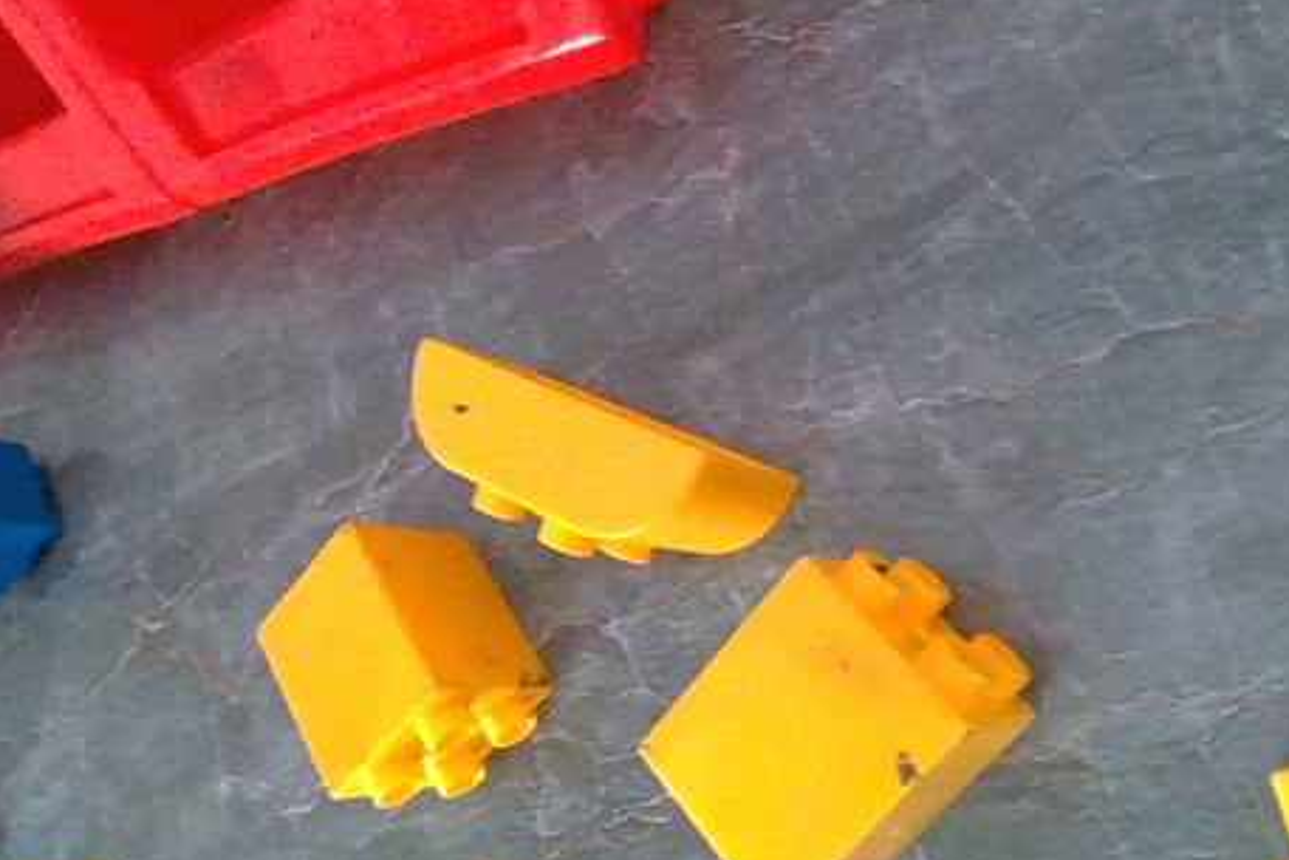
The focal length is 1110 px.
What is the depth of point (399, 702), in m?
0.19
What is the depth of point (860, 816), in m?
0.14
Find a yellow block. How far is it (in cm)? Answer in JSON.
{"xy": [620, 485], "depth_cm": 16.6}
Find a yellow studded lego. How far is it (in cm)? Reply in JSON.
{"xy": [399, 654], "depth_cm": 18.7}
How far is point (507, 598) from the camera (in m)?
0.22
